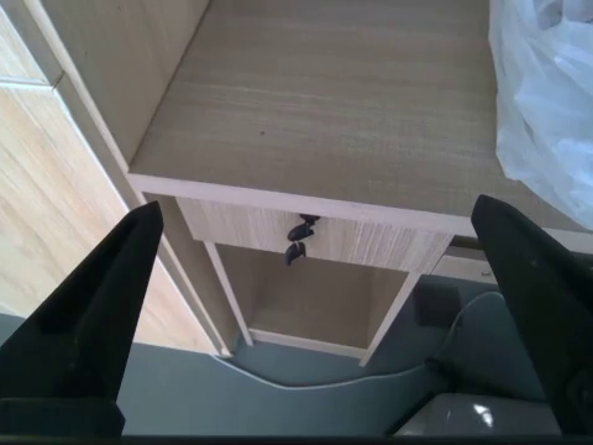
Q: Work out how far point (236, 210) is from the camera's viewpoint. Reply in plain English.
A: About 42.2 cm from the camera.
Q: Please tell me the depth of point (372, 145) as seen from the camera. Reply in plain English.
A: Somewhere near 39.1 cm.
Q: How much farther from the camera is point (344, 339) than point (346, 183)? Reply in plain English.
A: About 50.7 cm further away.
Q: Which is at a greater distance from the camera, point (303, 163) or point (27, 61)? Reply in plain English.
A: Point (303, 163) is further.
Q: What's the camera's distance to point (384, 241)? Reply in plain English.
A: Looks like 43.3 cm.
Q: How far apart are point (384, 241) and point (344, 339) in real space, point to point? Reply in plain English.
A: About 49.7 cm, straight-line.
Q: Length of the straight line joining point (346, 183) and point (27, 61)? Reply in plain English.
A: The distance is about 25.6 cm.
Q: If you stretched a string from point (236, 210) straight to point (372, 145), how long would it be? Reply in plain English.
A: Best guess: 15.1 cm.
